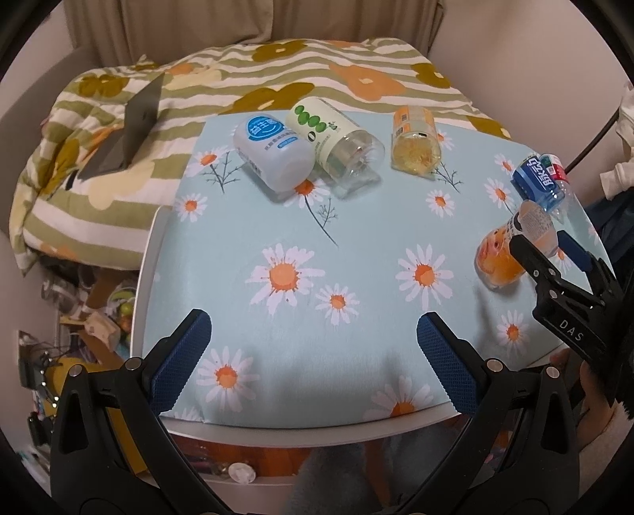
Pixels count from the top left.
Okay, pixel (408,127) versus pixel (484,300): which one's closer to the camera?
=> pixel (484,300)
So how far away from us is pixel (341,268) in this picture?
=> 220 millimeters
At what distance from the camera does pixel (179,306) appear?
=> 183 millimeters
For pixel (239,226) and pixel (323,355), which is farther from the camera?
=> pixel (239,226)
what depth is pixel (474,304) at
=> 206 millimeters
